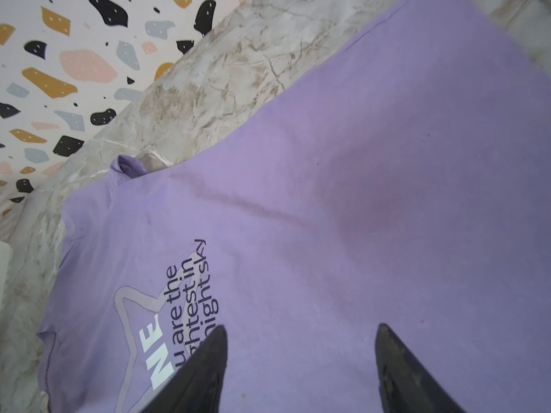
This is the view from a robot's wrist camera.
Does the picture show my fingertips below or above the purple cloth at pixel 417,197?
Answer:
below
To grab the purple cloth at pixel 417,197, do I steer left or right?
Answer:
right
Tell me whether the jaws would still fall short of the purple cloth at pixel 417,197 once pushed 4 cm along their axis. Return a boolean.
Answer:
true
